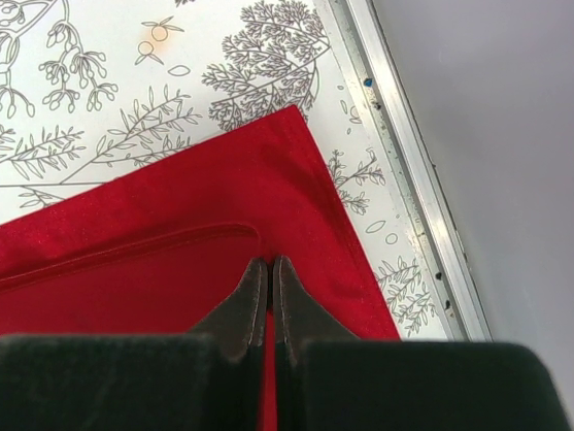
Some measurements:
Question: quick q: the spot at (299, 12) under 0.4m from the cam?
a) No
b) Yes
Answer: b)

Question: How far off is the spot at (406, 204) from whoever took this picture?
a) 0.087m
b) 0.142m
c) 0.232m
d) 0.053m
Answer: c)

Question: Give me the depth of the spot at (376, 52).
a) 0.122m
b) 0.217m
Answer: b)

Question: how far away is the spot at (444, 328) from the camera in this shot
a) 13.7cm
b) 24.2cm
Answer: b)

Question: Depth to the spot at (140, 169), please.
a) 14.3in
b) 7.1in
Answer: b)

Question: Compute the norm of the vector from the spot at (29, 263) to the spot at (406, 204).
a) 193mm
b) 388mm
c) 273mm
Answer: a)

